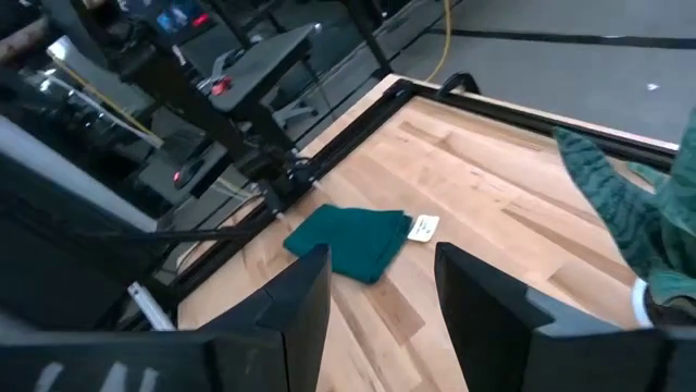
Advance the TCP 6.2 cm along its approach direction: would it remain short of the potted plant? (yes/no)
Yes

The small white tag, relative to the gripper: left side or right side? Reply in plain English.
Right for the small white tag.

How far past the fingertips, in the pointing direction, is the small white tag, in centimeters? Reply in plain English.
Roughly 38.9 cm.

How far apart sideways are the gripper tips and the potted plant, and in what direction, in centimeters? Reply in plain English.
Just about 19.3 cm right.

